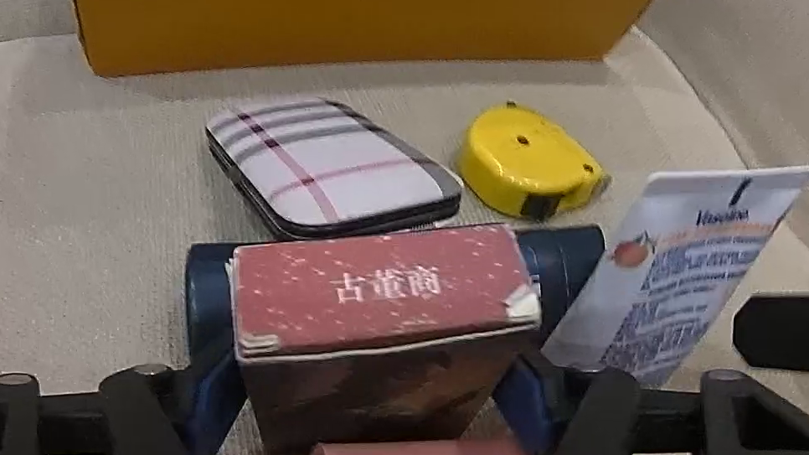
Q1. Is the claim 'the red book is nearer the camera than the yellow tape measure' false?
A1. No.

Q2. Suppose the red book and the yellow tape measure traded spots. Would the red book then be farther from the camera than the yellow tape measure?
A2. Yes.

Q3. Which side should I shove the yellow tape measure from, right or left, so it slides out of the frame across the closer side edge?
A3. Left.

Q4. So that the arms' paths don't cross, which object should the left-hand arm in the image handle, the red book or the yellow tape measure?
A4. The red book.

